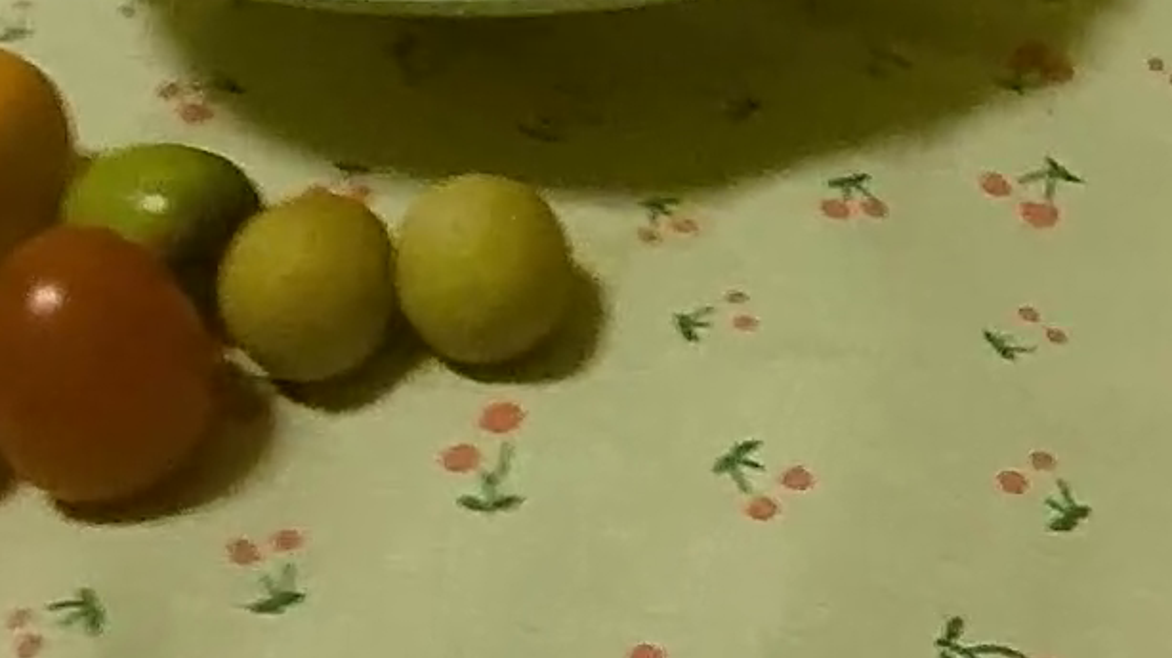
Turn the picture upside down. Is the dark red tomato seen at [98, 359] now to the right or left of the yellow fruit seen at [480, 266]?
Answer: right
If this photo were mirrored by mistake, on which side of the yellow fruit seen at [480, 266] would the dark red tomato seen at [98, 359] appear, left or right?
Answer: right
